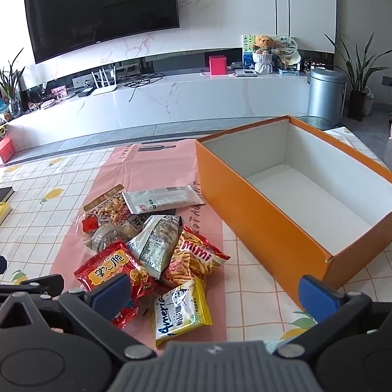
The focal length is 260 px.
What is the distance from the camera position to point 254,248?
0.36 meters

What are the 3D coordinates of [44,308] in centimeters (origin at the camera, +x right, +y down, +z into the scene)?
(-5.4, 3.8, 7.4)

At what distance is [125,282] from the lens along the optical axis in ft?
0.40

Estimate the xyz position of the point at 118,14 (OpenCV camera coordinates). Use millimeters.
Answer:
(-578, -1308, 1478)

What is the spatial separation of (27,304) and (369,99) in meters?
2.33

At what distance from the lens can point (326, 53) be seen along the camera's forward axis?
166.7 cm

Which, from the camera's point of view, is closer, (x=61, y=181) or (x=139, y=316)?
(x=139, y=316)

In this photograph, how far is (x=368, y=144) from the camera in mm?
1430

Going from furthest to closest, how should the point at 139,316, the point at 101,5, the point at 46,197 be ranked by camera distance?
1. the point at 101,5
2. the point at 46,197
3. the point at 139,316

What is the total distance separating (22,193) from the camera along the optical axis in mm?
603

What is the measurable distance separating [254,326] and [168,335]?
10.6 cm

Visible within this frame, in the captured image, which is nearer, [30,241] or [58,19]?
[30,241]

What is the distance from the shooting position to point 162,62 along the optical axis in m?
1.85

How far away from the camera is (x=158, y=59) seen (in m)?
1.84

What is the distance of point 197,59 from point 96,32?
2.706 ft

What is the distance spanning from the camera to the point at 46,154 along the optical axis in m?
1.79

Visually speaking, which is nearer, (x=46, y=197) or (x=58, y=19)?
(x=46, y=197)

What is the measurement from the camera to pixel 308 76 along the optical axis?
1.54 m

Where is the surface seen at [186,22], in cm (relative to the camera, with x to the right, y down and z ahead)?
(-9.6, -127.5, 161.3)

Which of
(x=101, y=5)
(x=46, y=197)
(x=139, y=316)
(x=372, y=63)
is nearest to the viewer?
(x=139, y=316)

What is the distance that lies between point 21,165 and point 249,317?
2.794 ft

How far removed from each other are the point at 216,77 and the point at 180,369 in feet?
6.13

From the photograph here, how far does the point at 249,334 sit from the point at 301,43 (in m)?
2.06
